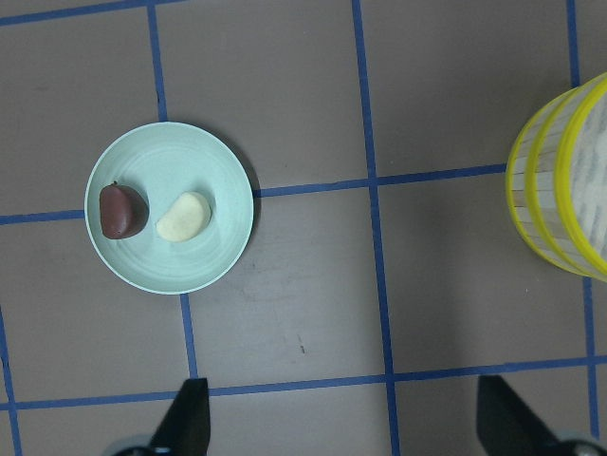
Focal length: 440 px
To line the gripper up with the cream bun, it should move 15.0 cm to the left and 3.6 cm up.
Only counting the approach direction, the cream bun is forward of the fingertip plane by 34.0 cm.
